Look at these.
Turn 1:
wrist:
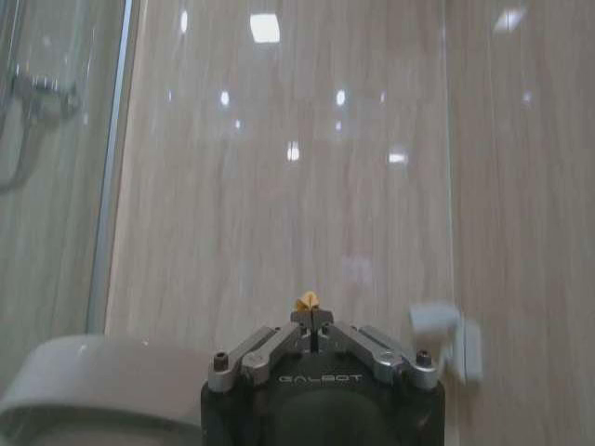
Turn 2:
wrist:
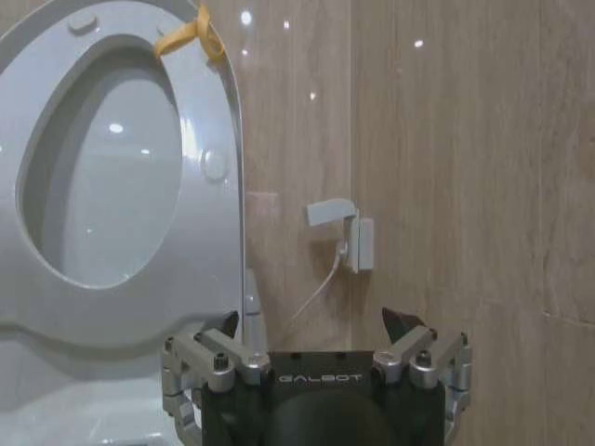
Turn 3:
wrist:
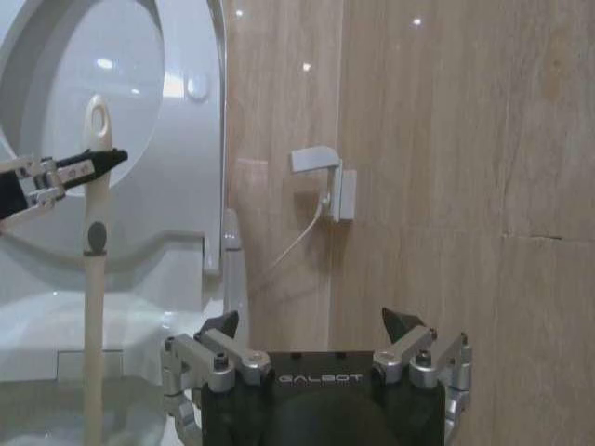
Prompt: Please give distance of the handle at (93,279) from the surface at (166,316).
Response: Between the handle at (93,279) and the surface at (166,316), the distance is 5.6 in.

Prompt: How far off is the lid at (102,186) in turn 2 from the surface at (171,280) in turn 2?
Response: The straight-line distance between the surface at (171,280) in turn 2 and the lid at (102,186) in turn 2 is 7.3 in.

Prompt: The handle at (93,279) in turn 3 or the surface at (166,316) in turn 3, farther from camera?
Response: From the camera's viewpoint, the farther of the handle at (93,279) in turn 3 and the surface at (166,316) in turn 3 is the surface at (166,316) in turn 3.

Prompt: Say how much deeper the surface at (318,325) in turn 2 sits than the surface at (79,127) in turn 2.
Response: Along the depth axis, the surface at (318,325) in turn 2 lies beyond the surface at (79,127) in turn 2 by 13.7 in.

